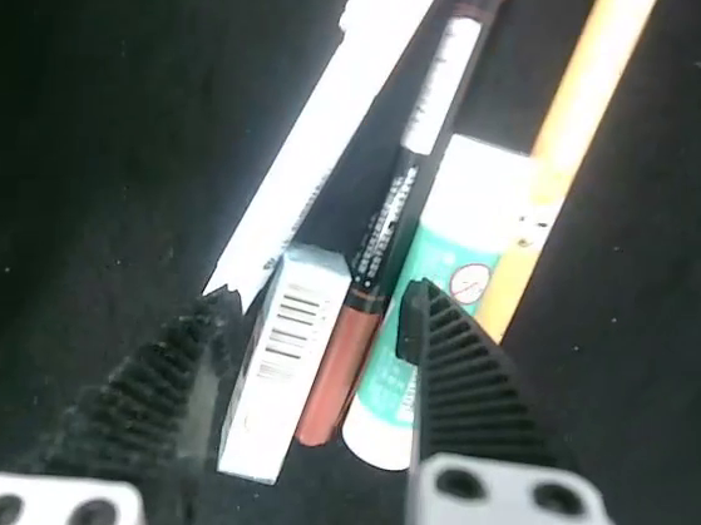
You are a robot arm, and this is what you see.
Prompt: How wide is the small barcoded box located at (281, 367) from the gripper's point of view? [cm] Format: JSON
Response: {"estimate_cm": 1.8}

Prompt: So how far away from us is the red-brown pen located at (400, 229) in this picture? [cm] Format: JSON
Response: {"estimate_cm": 13.7}

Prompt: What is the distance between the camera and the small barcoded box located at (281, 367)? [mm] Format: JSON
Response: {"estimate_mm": 137}

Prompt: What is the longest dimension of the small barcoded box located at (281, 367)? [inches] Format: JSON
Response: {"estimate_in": 2.5}

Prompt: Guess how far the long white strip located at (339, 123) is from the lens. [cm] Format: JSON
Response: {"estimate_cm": 12.8}

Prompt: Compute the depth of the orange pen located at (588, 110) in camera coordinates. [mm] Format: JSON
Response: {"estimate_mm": 128}

